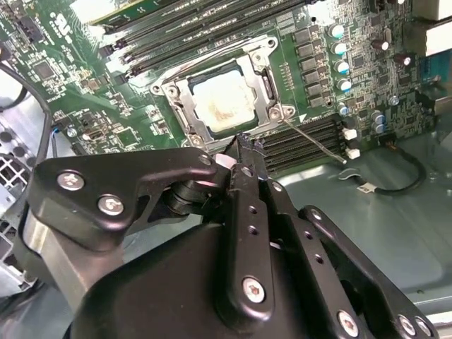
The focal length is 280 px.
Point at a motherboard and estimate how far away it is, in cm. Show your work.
Location: (134, 74)
Edge pixels: (37, 87), (419, 87)
Size in the image = 419 - 37 = 382 px
Actual size ≈ 30.3 cm
Depth = focal length · actual size / size in the image = 280 · 30.3 / 382 = 22.2 cm
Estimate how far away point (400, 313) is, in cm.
8.1
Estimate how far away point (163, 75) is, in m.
0.214
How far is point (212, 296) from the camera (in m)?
0.064
